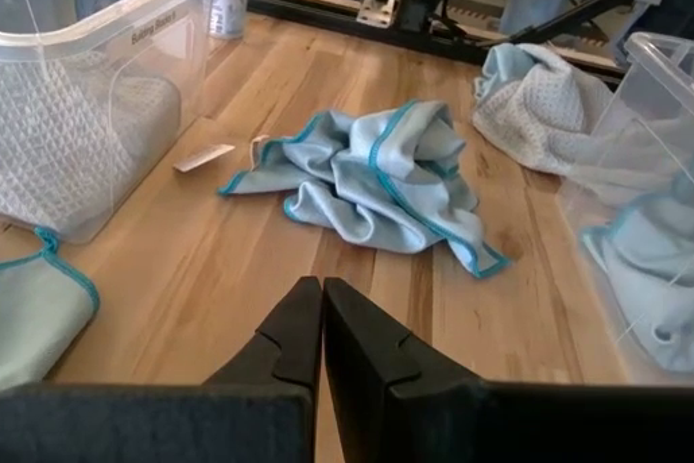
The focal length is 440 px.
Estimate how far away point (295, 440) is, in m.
0.035
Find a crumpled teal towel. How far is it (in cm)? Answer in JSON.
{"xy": [375, 180], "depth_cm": 34.2}
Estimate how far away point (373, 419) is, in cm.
6.4
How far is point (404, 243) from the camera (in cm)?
33.0
